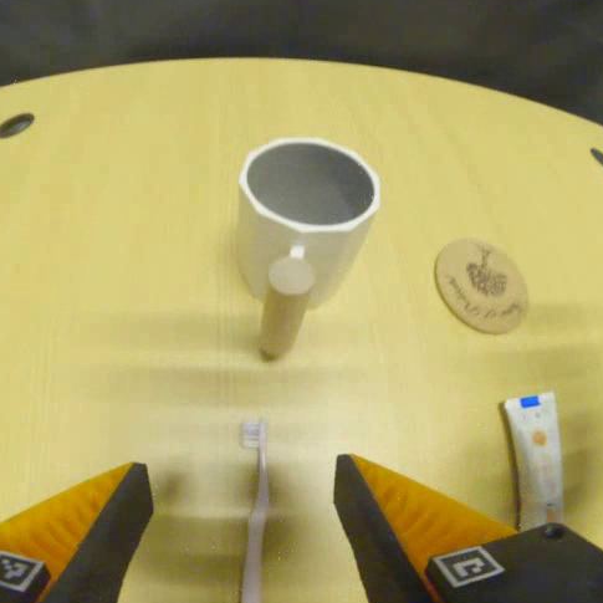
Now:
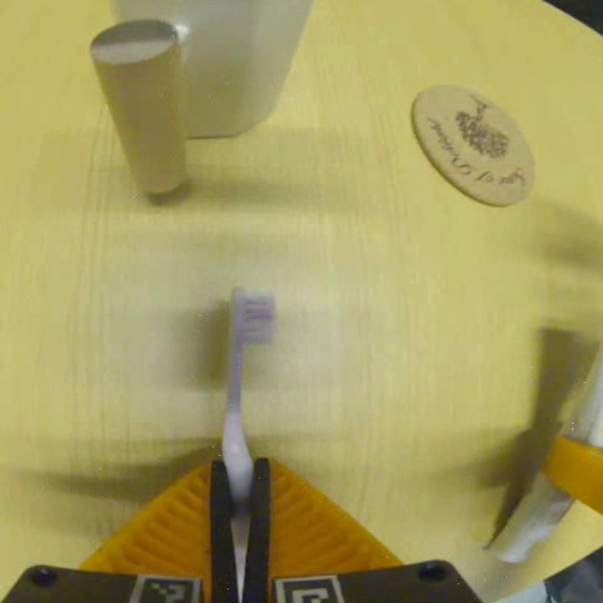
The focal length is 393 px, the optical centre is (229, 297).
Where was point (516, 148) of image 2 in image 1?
[513, 283]
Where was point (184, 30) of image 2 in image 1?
[301, 249]
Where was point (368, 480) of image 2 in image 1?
hidden
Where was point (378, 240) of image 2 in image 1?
[418, 375]
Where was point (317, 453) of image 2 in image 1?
hidden
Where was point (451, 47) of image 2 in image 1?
[462, 205]
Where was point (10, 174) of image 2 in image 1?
[149, 331]
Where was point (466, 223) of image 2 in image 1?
[480, 352]
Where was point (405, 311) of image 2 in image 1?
[441, 421]
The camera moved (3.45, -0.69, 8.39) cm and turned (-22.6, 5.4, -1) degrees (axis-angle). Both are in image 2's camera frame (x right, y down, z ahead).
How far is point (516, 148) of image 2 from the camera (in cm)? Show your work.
In image 1: (513, 283)
Lens distortion: too large to triangulate
Depth by eye: about 19.5 cm
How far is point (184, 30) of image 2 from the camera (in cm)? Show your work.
In image 1: (301, 249)
Lens distortion: too large to triangulate
Depth by eye: about 10.4 cm
